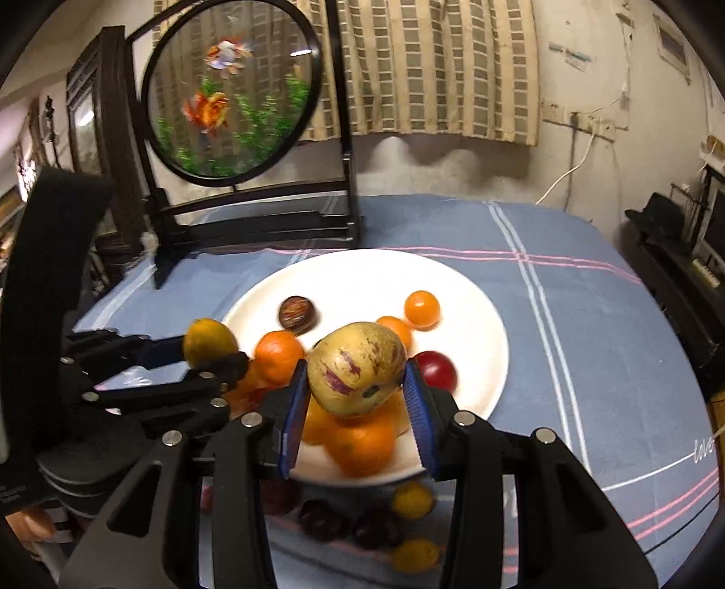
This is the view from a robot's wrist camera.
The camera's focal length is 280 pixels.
Operator: What distance is the point at (397, 292) from the camera at?
(1) 58.9 cm
(2) 83.4 cm
(3) 29.4 cm
(4) 41.6 cm
Robot: 3
Operator: What's the depth to the point at (295, 73)?
(1) 46.8 cm
(2) 88.2 cm
(3) 24.8 cm
Robot: 3
Operator: In three-dimensional space, how far apart are the point at (221, 247) and the point at (295, 73)?
(1) 178.4 cm
(2) 56.2 cm
(3) 31.5 cm
(4) 100.1 cm
Robot: 3
